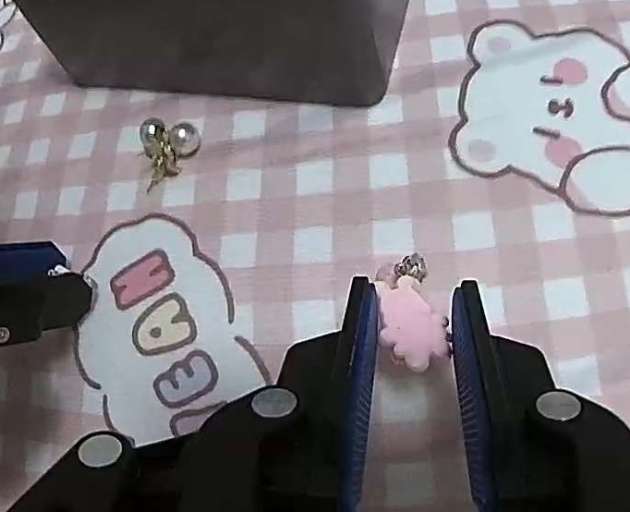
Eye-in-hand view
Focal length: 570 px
Input: camera distance: the pink plush-like charm at column 410, row 336 less than pixel column 115, row 314?
Output: Yes.
Input: Quick one: pixel column 556, row 461 nearer the lens than pixel column 483, row 186?
Output: Yes.
Input: Would you say pixel column 64, row 199 sits under 10 inches away from the camera?
Output: Yes.
Input: distance camera pixel column 272, row 99
Use inches.
Output: 7.7 inches.
Input: Can you tell how far pixel column 316, row 243 is from the camera (inches)?
Output: 6.9 inches.
Input: Camera distance of pixel column 510, row 114 (inches)?
Output: 6.9 inches.
